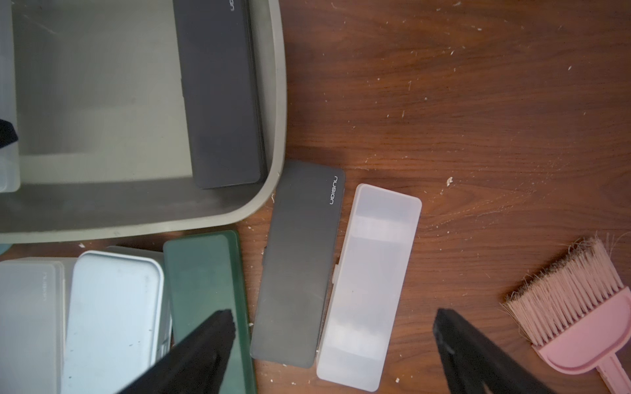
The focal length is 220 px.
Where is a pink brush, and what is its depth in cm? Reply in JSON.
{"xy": [573, 307], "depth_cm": 24.7}
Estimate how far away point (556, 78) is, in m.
0.258
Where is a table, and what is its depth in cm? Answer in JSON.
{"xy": [478, 119], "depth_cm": 25.8}
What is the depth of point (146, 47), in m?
0.251
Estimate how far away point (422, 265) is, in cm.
25.7
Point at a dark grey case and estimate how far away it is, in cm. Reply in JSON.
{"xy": [300, 266], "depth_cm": 22.9}
